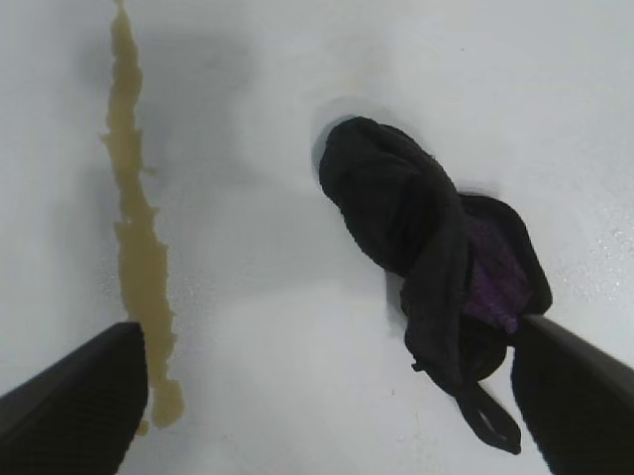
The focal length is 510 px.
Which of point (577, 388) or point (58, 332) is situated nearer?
point (577, 388)

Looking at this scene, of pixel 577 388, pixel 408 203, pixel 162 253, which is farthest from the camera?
pixel 162 253

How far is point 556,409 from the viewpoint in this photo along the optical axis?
0.104 m

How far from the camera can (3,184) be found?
281 mm

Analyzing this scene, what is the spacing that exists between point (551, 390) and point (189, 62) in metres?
0.226

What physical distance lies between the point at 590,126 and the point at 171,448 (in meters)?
0.250

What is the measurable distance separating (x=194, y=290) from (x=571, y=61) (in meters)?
0.205

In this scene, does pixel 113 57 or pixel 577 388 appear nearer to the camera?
pixel 577 388

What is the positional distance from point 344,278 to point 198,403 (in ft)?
0.319

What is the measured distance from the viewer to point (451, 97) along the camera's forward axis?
0.234 metres

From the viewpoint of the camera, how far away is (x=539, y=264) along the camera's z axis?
0.212 metres

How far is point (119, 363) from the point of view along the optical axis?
106 mm

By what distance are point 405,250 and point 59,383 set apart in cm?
14.7

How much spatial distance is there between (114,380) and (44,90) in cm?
22.9

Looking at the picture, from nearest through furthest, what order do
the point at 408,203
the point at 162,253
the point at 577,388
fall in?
the point at 577,388, the point at 408,203, the point at 162,253

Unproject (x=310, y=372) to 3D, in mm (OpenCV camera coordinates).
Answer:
(-5, 70, 244)

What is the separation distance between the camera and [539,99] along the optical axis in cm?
22.7

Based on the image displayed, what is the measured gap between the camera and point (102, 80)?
27.0 cm

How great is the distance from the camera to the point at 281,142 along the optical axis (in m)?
0.250

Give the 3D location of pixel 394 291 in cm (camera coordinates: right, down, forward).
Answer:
(3.5, 3.0, 23.7)

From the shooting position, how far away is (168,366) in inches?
10.22

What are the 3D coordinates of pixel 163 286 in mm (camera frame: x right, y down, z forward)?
(-80, 31, 261)

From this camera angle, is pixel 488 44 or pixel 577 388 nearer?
pixel 577 388
